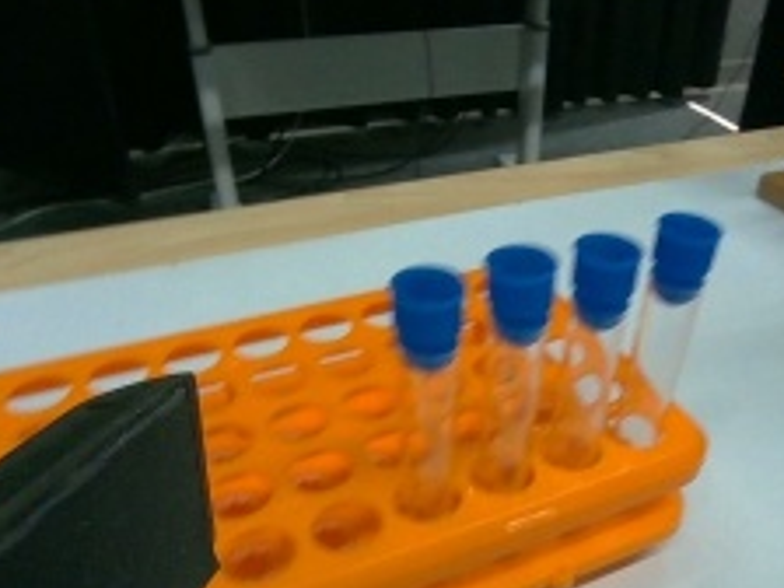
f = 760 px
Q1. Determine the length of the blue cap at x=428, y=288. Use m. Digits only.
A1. 0.021

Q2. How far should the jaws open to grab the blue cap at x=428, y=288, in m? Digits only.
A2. 0.013

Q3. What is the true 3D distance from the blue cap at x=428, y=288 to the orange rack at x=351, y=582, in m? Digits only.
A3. 0.074

